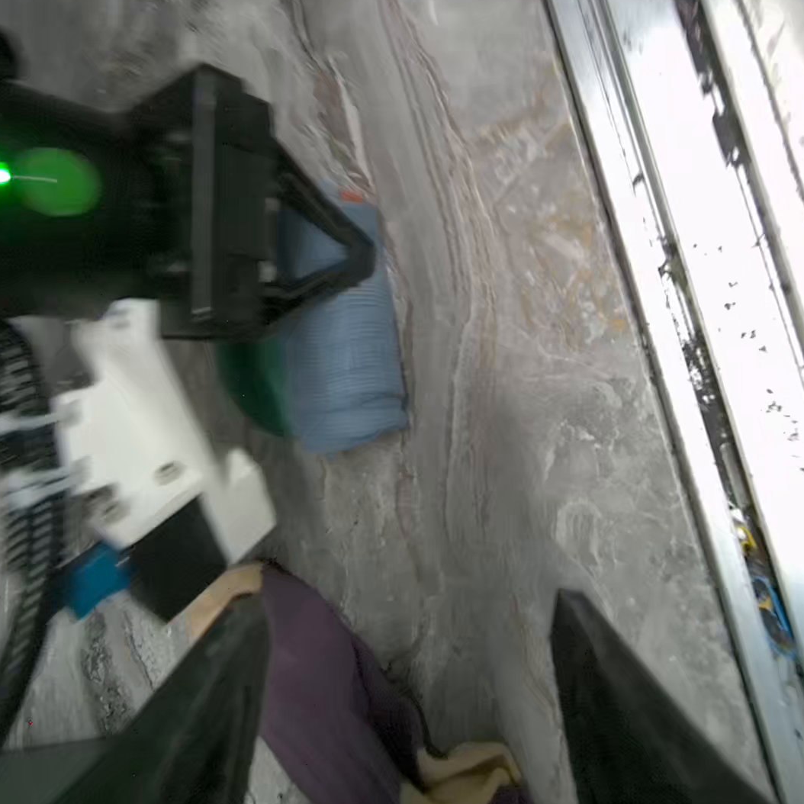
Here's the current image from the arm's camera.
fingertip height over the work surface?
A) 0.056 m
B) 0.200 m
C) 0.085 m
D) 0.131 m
D
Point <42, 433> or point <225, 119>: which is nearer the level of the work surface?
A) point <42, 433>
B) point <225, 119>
B
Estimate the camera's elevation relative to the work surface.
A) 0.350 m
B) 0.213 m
B
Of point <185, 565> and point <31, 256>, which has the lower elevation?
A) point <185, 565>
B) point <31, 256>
A
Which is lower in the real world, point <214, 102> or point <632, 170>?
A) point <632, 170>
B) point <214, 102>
A
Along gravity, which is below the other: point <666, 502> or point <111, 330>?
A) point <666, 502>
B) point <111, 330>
A
